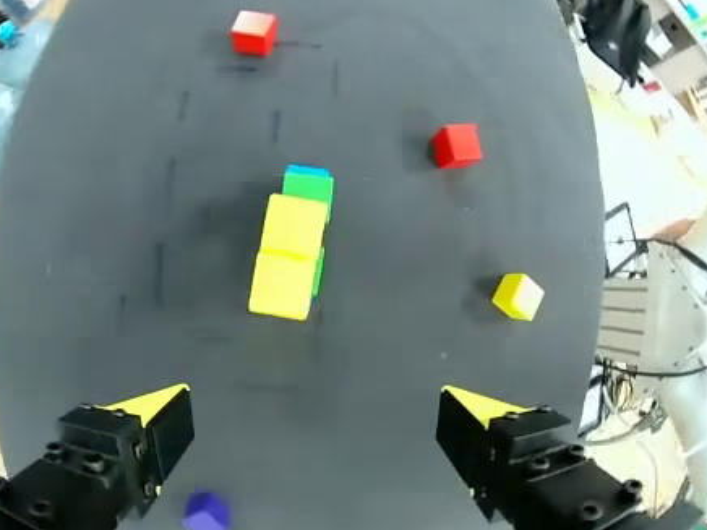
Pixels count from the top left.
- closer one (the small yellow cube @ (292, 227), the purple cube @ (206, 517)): small yellow cube
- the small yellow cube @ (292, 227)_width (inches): 1.2
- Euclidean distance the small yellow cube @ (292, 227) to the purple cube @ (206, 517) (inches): 9.8
